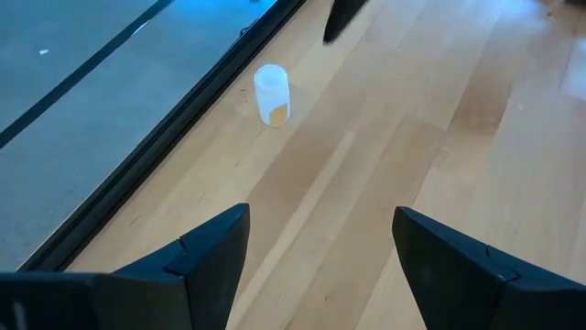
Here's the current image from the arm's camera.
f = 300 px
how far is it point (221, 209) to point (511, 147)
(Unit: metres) around 0.310 metres
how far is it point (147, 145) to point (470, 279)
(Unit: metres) around 0.304 metres
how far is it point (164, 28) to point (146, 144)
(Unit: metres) around 1.606 metres
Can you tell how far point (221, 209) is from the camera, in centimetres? around 28.6 centimetres
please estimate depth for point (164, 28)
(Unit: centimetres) around 160.9 centimetres
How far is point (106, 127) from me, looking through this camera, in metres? around 1.314 metres
